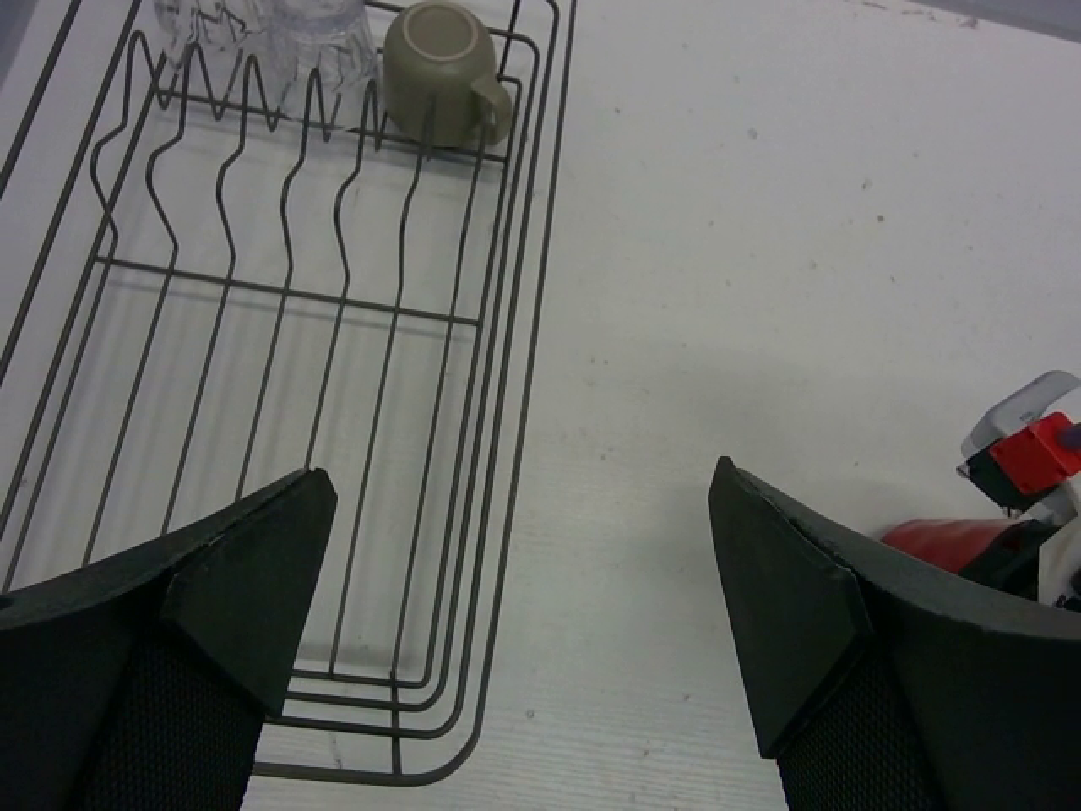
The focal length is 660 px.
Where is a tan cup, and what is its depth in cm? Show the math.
Position in the image: (436, 71)
Endpoints: (384, 76), (497, 76)
Size in pixels = 497 - 384 = 113 px
Actual size ≈ 6.3 cm
Depth = focal length × actual size / size in pixels = 660 × 6.3 / 113 = 36.8 cm
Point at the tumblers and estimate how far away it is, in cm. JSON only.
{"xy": [271, 34], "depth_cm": 33.7}
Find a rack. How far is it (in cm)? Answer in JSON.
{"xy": [289, 338], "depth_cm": 36.9}
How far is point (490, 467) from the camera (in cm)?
36.6
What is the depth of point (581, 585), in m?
0.358
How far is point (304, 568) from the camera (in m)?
0.134
